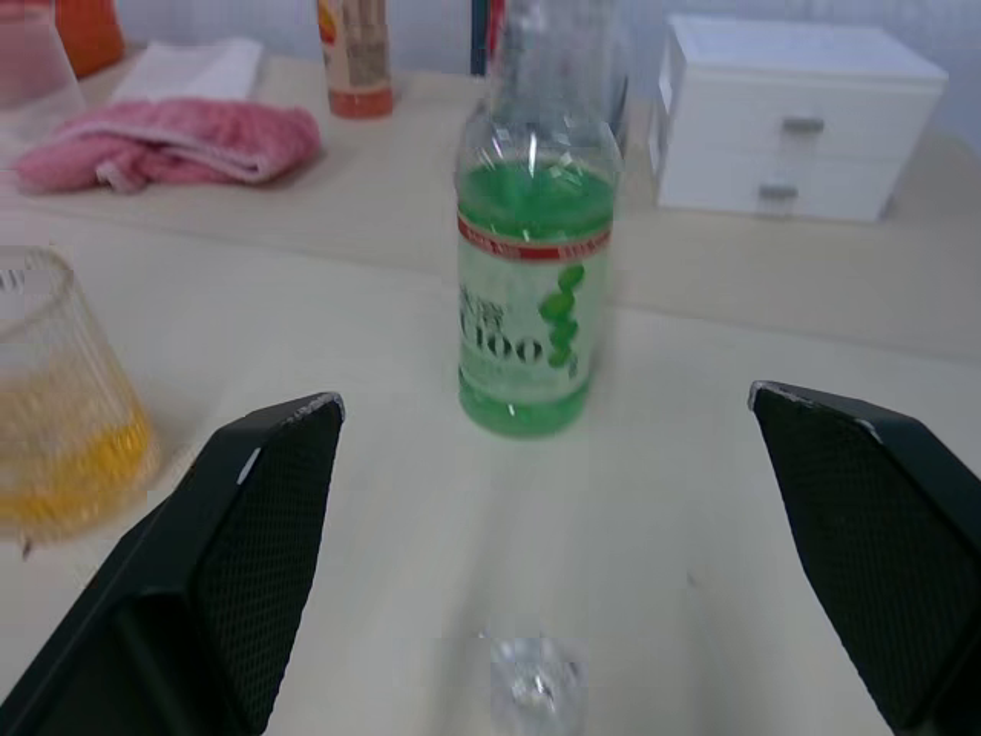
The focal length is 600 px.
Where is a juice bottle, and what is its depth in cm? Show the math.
Position in the image: (537, 293)
Endpoints: (457, 217), (613, 217)
Apparent size = 613 - 457 = 156 px
Real size ~ 5.9 cm
Depth = focal length * real size / apparent size = 600 * 5.9 / 156 = 22.7 cm
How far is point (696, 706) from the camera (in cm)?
19.3
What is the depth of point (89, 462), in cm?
22.7
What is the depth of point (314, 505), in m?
0.088
